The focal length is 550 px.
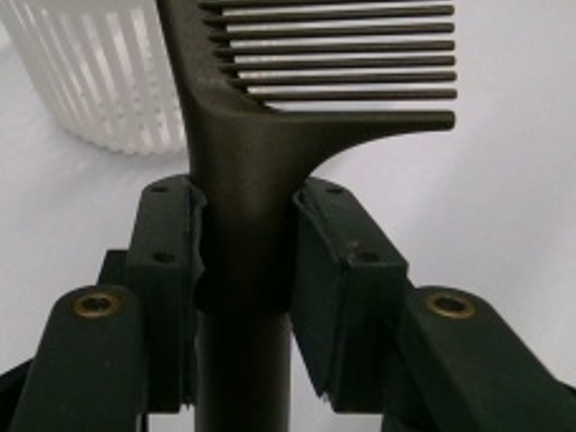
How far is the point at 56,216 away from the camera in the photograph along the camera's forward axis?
0.21 meters

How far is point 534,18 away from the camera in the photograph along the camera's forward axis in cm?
28.1

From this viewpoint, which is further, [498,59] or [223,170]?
[498,59]

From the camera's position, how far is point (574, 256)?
0.21 metres

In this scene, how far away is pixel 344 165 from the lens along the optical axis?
8.96 inches

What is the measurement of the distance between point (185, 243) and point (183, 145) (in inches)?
5.76

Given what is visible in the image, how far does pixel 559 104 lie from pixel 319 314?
0.681ft

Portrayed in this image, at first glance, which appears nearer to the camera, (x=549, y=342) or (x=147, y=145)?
(x=549, y=342)

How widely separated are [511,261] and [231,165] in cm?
14.7

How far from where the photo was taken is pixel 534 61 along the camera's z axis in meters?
0.27

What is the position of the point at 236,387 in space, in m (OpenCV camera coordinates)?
(-0.010, 0.031, 0.098)

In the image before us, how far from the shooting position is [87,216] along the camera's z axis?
20.9 centimetres

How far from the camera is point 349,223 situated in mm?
91

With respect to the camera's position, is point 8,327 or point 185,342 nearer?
point 185,342

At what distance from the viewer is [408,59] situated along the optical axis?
97 mm

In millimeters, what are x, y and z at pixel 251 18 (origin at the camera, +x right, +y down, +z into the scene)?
(-7, -35, 97)

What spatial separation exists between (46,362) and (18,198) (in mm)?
176

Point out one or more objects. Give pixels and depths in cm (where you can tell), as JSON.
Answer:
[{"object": "dark comb", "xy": [301, 59]}, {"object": "white slatted basket", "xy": [82, 44], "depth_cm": 17.2}]
